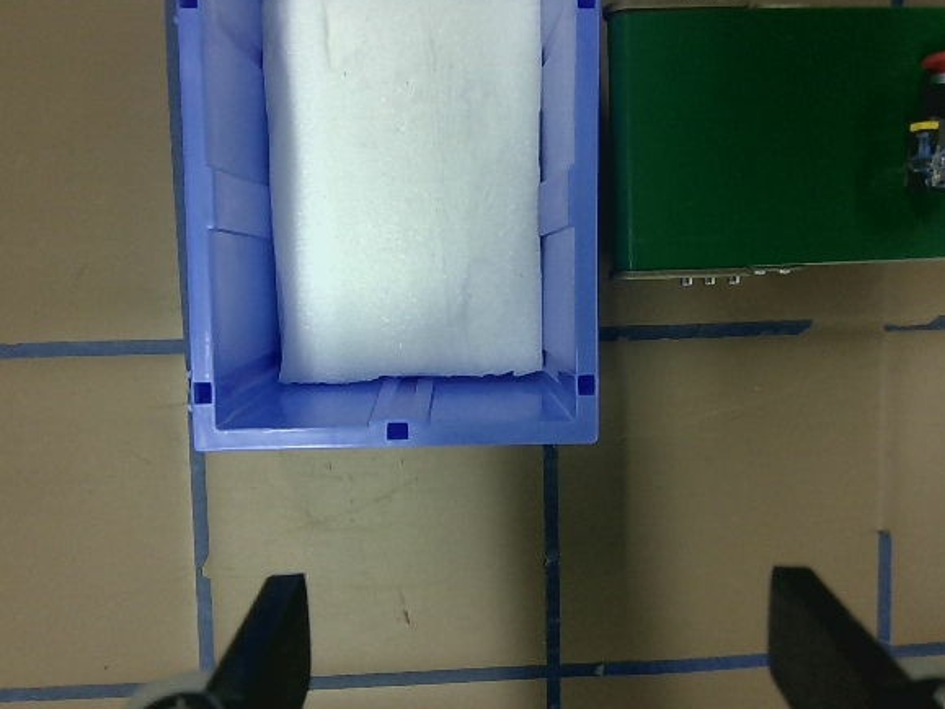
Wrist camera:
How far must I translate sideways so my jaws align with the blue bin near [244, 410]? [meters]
left 0.138m
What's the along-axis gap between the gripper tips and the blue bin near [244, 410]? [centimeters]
approx. 24.6cm
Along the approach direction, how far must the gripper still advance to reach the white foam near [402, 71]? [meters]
approx. 0.332m
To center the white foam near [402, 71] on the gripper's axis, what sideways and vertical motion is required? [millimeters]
left 60mm / up 176mm
